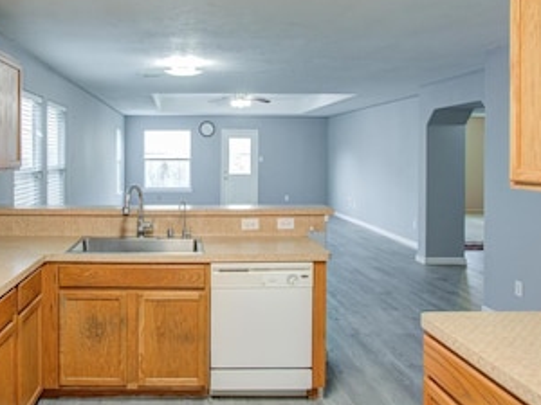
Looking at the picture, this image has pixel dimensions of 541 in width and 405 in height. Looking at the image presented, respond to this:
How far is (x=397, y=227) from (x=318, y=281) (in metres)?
6.08

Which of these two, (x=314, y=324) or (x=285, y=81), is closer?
(x=314, y=324)

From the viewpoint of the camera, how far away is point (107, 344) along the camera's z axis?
113 inches

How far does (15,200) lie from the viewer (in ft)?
13.2

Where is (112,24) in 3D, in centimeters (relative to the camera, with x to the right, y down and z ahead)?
(-111, -125, 329)

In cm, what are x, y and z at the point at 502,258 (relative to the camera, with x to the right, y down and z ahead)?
(196, 46, 493)

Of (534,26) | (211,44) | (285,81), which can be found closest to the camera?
(534,26)

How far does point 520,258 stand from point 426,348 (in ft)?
10.1

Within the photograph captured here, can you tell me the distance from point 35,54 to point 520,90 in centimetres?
388

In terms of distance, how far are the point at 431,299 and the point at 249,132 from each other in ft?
23.2

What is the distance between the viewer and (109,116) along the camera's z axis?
8.62 meters

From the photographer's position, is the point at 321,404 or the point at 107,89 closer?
the point at 321,404

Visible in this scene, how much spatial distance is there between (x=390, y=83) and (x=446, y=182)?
158 cm

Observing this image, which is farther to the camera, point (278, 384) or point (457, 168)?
point (457, 168)

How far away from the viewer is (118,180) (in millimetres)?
9823

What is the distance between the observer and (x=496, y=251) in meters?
5.01

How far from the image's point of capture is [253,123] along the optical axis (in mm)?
11790

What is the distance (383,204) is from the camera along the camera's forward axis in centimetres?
940

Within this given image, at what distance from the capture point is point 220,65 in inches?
199

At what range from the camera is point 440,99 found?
666 cm

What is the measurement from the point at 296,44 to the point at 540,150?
270 centimetres

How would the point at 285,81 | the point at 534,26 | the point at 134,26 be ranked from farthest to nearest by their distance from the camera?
the point at 285,81 > the point at 134,26 > the point at 534,26

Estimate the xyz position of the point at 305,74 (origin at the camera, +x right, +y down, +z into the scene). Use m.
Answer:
(0.36, -1.48, 5.82)
